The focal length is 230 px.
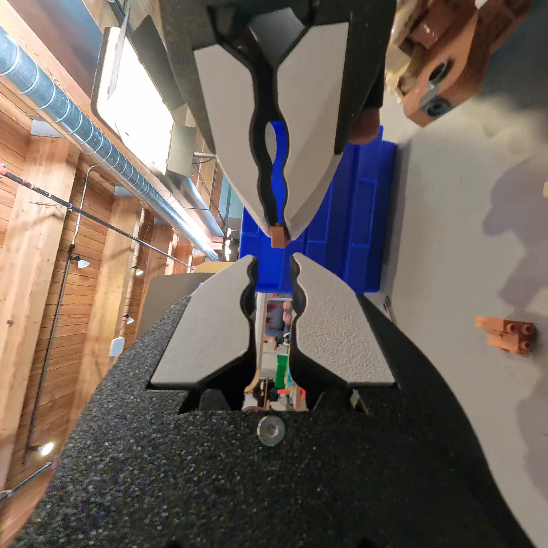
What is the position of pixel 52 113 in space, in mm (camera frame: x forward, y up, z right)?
(1720, 1203, -1653)

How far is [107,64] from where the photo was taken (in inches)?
19.44

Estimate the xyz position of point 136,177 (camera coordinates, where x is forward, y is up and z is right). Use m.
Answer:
(2.721, 1.137, -1.623)

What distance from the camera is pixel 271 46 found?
0.340ft

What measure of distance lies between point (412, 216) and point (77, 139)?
2.776 metres

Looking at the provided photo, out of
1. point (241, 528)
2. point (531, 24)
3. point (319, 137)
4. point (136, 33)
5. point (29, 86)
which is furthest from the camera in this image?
point (29, 86)

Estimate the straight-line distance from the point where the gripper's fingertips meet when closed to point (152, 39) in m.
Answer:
0.761

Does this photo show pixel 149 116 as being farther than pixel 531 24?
Yes

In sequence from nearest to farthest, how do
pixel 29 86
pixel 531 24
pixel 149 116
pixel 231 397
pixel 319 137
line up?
pixel 231 397 < pixel 319 137 < pixel 531 24 < pixel 149 116 < pixel 29 86

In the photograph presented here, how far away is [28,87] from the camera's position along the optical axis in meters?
1.526

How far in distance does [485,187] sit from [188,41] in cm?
19.4

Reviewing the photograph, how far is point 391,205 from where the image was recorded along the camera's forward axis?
28.3cm

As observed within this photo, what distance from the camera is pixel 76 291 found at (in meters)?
2.999

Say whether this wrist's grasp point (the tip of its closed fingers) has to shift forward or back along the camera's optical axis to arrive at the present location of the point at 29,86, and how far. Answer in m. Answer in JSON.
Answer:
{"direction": "forward", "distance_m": 1.381}

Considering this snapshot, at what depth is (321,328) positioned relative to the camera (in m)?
0.079

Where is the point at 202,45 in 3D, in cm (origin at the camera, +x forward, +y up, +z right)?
(9.7, 9.6, -3.0)

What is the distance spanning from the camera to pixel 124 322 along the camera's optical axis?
12.822 feet

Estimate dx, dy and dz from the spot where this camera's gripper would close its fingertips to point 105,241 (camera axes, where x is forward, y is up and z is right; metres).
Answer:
(3.280, 0.477, -2.505)

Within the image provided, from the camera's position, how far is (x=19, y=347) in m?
2.017

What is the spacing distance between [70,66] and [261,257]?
2.988 m

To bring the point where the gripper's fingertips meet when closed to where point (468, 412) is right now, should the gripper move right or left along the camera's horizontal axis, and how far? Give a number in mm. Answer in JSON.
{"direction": "right", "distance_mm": 130}

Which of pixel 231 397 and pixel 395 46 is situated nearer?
pixel 231 397

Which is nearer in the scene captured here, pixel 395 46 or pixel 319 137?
pixel 319 137

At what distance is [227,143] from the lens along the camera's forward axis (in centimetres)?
11.6

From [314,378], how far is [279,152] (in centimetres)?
26.6

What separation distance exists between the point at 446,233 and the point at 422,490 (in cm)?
19.8

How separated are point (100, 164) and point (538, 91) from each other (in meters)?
3.078
